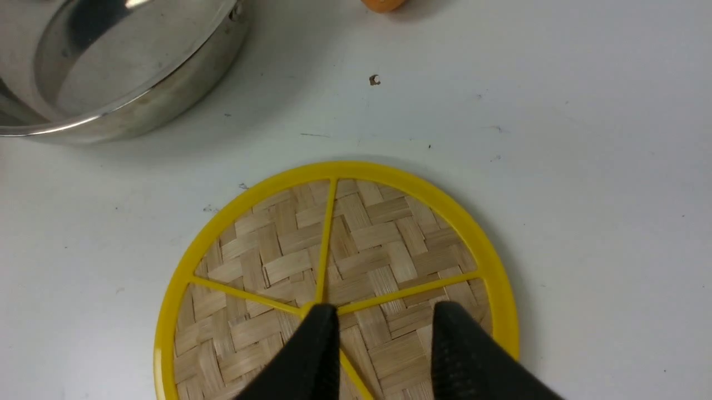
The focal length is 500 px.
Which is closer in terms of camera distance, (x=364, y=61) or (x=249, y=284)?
(x=249, y=284)

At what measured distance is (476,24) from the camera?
0.39 m

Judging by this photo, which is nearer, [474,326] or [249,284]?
[474,326]

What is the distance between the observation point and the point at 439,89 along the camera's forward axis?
1.208ft

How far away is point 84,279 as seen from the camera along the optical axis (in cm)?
35.2

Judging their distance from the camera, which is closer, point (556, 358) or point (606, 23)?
point (556, 358)

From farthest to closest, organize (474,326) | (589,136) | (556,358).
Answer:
(589,136) > (556,358) > (474,326)

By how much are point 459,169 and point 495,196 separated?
3.1 cm

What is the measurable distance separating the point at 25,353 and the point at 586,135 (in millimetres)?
400

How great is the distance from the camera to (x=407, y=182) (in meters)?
0.33

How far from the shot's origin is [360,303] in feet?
0.97

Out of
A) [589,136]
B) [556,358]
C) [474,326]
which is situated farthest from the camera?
[589,136]

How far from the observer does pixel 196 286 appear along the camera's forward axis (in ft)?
1.05

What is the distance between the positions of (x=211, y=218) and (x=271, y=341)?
10.6 centimetres

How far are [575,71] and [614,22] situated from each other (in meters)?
0.05

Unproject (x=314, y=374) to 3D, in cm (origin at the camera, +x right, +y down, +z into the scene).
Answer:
(-0.9, 2.8, 8.4)

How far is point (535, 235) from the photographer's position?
313 millimetres

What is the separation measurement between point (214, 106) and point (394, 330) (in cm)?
22.8

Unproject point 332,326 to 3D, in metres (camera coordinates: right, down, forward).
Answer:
(-0.007, 0.024, 0.103)

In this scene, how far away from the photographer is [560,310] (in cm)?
29.3

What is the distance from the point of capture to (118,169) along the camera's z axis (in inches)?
15.18

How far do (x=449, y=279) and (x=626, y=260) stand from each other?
0.10 m

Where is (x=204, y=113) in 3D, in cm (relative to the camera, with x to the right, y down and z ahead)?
(-12.6, -7.5, 39.4)
